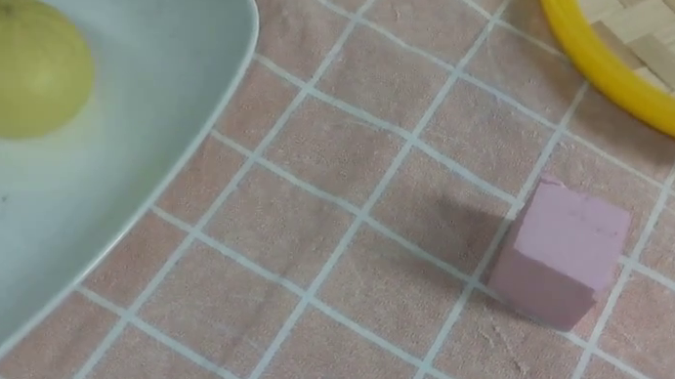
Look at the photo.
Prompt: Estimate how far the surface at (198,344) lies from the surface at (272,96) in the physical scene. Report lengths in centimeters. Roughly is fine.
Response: 11 cm

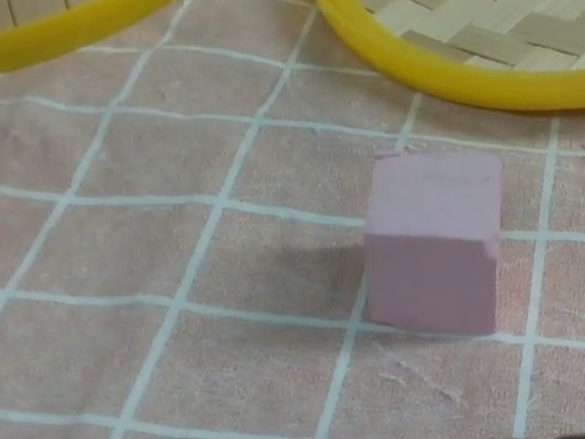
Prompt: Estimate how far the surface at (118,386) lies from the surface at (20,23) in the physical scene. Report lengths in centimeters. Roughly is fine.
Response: 16 cm

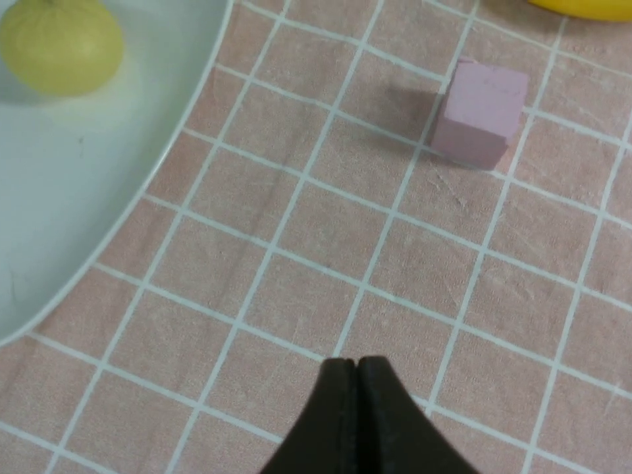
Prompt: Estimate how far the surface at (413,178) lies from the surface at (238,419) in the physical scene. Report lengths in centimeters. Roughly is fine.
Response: 15 cm

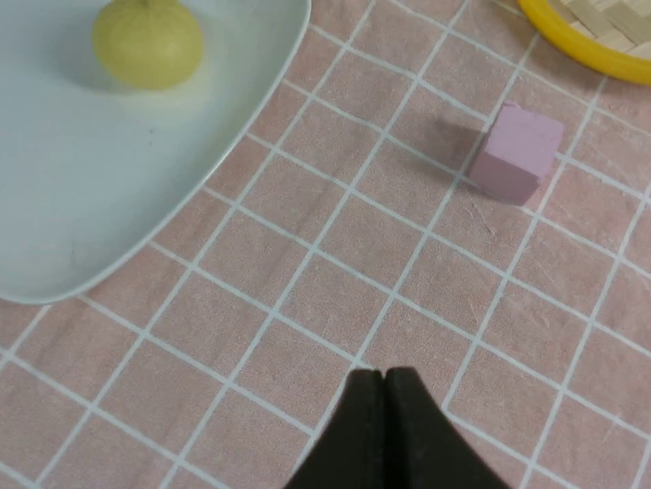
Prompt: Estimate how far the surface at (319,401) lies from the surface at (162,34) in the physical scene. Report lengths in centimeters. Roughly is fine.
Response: 20 cm

